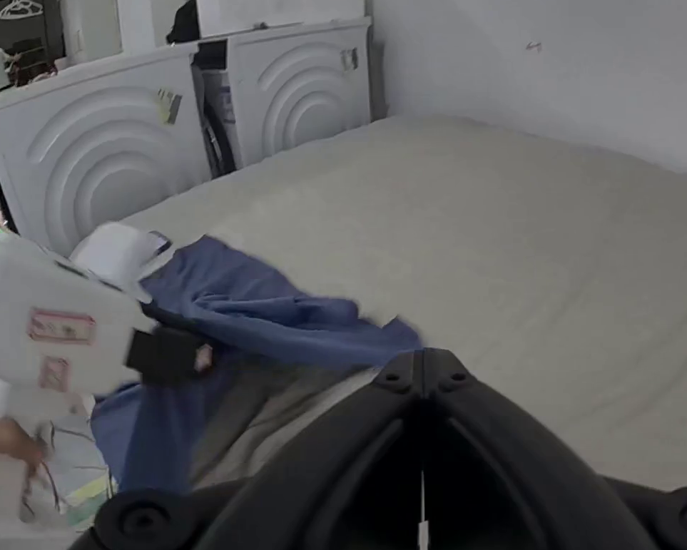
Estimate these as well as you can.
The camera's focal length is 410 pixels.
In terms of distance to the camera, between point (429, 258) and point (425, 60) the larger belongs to point (425, 60).
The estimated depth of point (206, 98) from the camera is 113 cm.
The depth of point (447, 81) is 125 cm.
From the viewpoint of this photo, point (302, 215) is 77 cm away.
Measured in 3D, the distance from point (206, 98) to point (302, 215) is 65 cm.
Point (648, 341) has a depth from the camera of 39 cm.
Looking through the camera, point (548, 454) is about 6 cm away.
